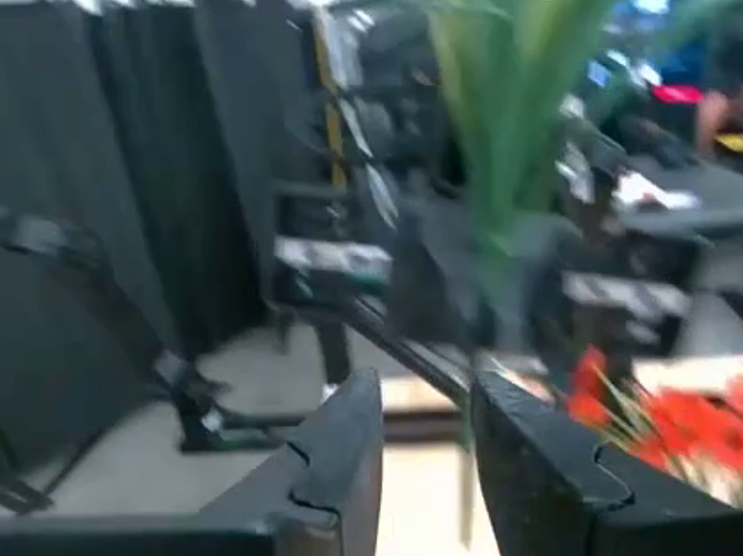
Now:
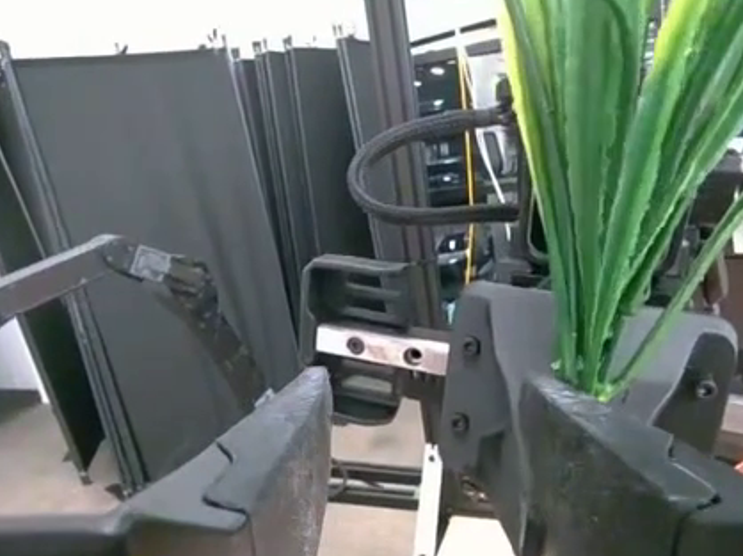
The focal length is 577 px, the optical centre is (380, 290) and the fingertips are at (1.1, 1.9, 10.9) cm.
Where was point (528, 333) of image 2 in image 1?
[451, 235]
